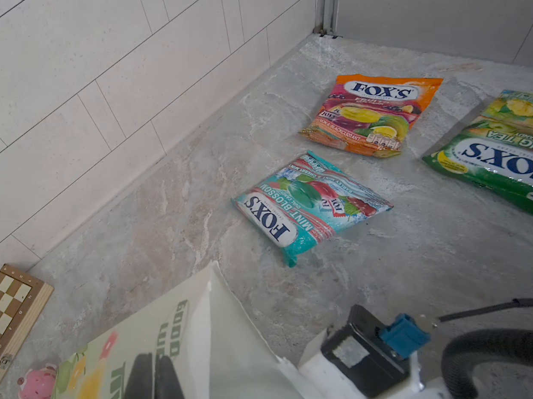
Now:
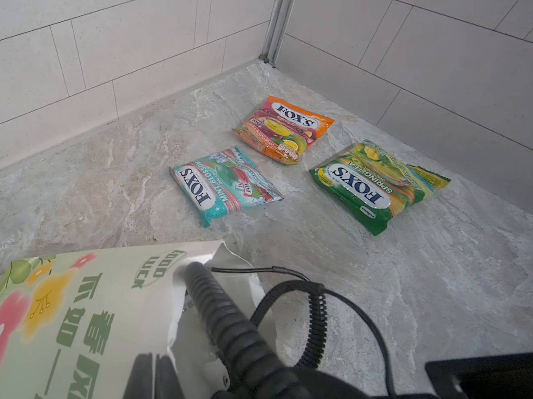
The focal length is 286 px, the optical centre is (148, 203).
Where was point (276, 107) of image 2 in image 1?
[351, 88]
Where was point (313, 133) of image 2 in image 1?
[415, 105]
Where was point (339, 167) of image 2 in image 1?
[471, 144]
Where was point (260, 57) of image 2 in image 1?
[315, 31]
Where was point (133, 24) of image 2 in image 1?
[158, 57]
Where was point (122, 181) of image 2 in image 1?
[182, 226]
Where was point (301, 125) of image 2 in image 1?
[394, 100]
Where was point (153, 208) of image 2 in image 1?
[222, 252]
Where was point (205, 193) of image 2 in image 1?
[281, 224]
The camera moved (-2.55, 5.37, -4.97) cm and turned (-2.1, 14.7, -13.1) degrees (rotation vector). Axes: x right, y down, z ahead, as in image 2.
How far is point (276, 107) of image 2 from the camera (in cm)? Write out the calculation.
In image 1: (351, 88)
Lens distortion: small, but non-square pixels can throw off triangulation
Estimated depth ≈ 59.1 cm
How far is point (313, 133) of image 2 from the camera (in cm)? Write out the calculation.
In image 1: (415, 105)
Lens distortion: small
With the camera's turn undone = (415, 105) rotated by (2.1, -14.7, 13.1) degrees = (317, 157)
Parallax in y = 157 − 133 = 24 px
Pixels from centre = 157 − 203 = -46 px
Depth = (focal length × move down − pixels from centre × move ahead) / parallax = (286 × 5.37 − (-46) × (-4.97)) / 24 = (1535.82 − 228.62) / 24 = 1307.2 / 24 = 54.5 cm
